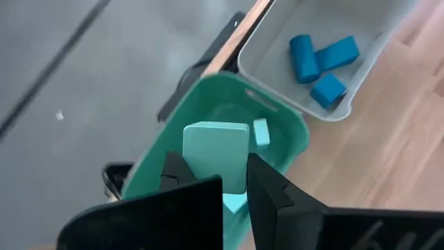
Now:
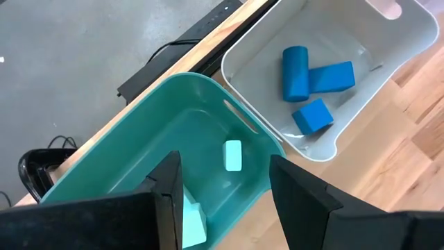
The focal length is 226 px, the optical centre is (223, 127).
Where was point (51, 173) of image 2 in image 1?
[123, 179]
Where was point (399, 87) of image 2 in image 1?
[408, 46]
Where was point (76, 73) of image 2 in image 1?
[118, 113]
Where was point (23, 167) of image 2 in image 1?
[106, 176]
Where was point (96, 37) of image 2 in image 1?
[130, 80]
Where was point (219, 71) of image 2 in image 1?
[238, 72]
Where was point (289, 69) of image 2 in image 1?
[297, 55]
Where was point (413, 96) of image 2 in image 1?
[424, 51]
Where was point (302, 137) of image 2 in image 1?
[323, 109]
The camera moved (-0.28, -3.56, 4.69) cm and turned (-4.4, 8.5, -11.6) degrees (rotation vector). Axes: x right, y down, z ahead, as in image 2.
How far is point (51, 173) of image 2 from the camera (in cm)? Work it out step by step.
Match in image 1: (123, 179)
Lens distortion: small
Corrected for the turn = (123, 179) rotated by (4.4, -8.5, 11.6) degrees = (74, 139)
Disparity in y = 139 − 173 = -34 px
Pixels from centre = 139 − 127 = 12 px
Depth = (focal length × move down − pixels from centre × move ahead) / disparity = (226 × (-3.56) − 12 × 4.69) / (-34) = (-804.56 − 56.28) / (-34) = -860.84 / (-34) = 25.3 cm
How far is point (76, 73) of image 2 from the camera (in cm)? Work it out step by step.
Match in image 1: (118, 113)
Lens distortion: small
Corrected for the turn = (118, 113) rotated by (4.4, -8.5, 11.6) degrees = (80, 67)
Disparity in y = 67 − 73 = -6 px, too small to triangulate
Depth by eye ≈ 116.5 cm
